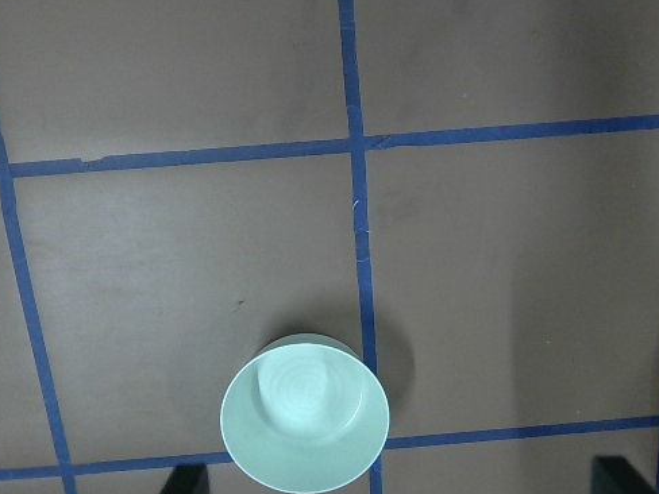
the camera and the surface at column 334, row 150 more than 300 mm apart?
Yes
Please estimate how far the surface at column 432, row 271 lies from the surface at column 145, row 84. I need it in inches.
Around 9.4 in
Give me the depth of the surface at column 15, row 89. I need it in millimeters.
Around 424 mm
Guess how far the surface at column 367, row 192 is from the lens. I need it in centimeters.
Around 44.5 cm
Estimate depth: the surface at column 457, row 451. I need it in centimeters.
Around 50.3 cm
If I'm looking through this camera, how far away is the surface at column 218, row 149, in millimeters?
Around 436 mm
